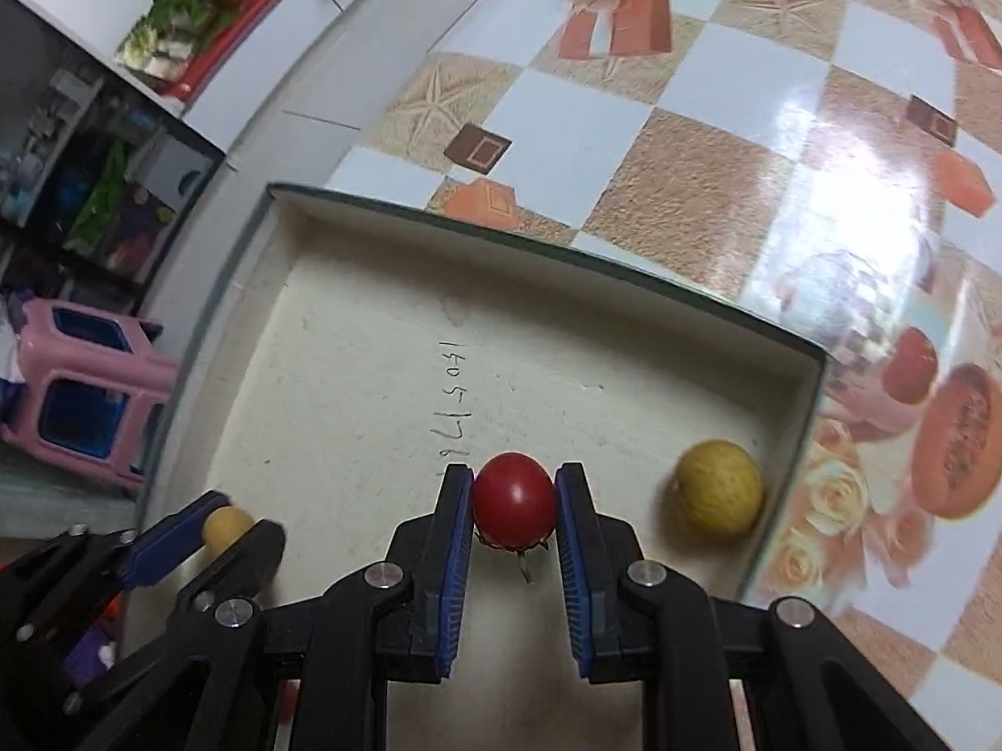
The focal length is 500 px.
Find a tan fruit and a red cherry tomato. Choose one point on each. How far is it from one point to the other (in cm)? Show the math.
Tan fruit: at (719, 490), depth ≈ 11.5 cm
Red cherry tomato: at (512, 496), depth ≈ 11.0 cm
Gap in the image plane ≈ 5.2 cm
Depth gap = 11.5 - 11.0 = 0.5 cm
Straight-line distance = sqrt(gap in the image plane^2 + depth gap^2) = sqrt(5.2^2 + 0.5^2) = 5.2 cm
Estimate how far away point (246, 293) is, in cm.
18.9
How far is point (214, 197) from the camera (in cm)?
120.2
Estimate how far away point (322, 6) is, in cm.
110.8
